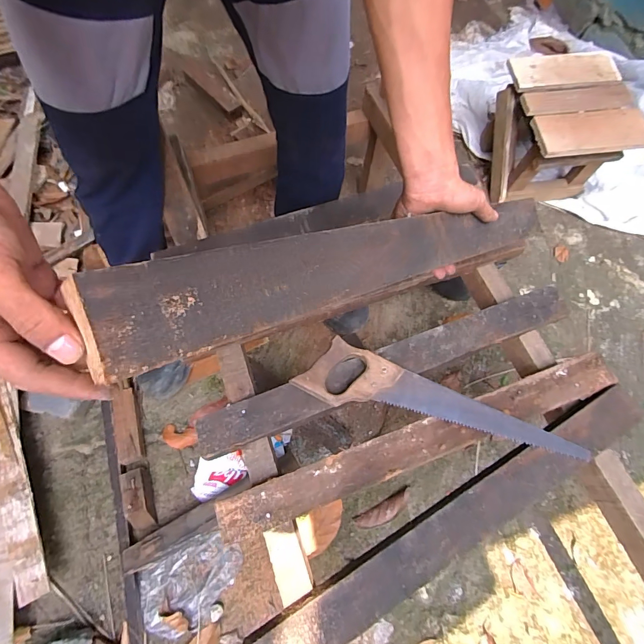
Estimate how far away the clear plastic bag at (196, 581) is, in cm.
74.0
